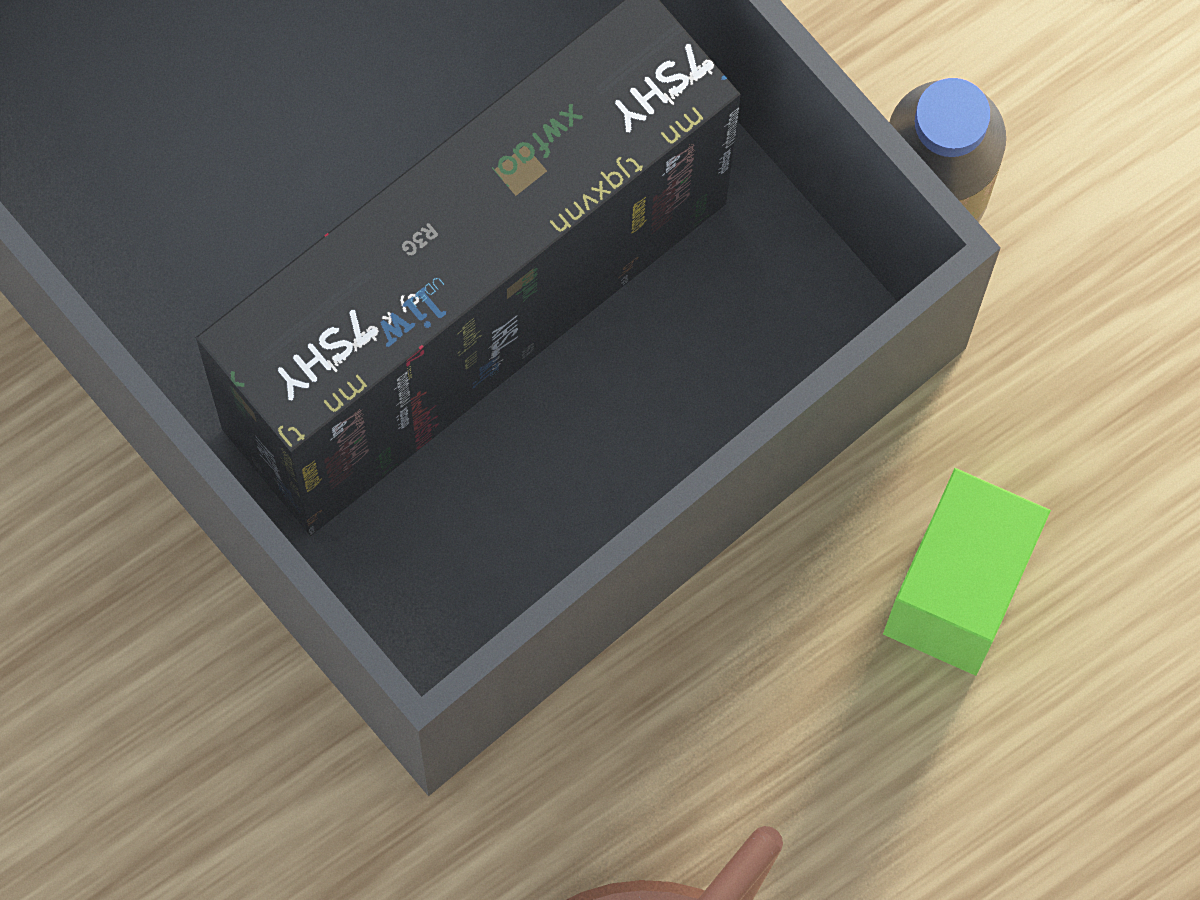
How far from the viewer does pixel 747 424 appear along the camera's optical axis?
7.040 feet

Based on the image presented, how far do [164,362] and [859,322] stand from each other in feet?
0.977

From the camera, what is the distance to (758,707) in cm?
212.3

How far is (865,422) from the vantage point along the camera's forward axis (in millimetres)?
2124

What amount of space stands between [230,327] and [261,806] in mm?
237

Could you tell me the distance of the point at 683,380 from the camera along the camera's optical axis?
84.64 inches

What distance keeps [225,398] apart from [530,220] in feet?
0.498

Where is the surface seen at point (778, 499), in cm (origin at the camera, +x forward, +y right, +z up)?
(212.8, 7.5, -2.1)

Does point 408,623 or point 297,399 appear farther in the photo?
point 408,623

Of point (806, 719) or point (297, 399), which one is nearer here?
point (297, 399)

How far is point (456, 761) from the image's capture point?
6.847 ft

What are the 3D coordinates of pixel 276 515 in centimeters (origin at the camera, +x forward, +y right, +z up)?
(213.5, -13.7, -2.8)

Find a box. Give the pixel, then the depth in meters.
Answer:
(473, 260), 1.987 meters

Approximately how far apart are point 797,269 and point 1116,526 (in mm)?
175

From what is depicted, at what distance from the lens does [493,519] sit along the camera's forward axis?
213.6 centimetres

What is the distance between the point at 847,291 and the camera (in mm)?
2159

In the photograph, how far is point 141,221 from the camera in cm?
216.2
